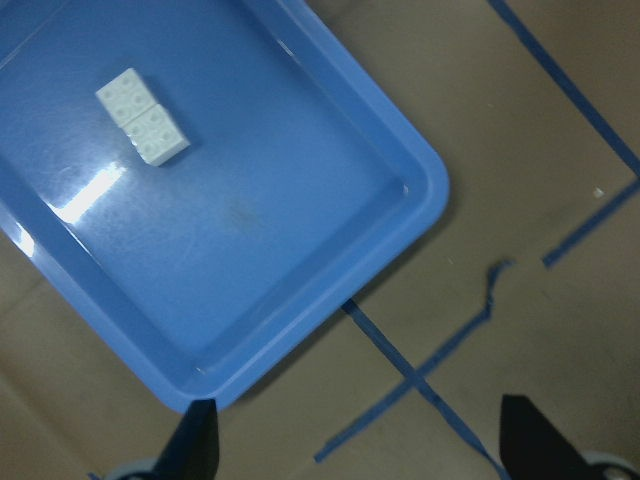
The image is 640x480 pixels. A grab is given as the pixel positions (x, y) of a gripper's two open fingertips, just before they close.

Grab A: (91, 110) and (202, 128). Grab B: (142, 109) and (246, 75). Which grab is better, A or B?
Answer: A

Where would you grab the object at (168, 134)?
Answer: [[117, 142], [177, 98]]

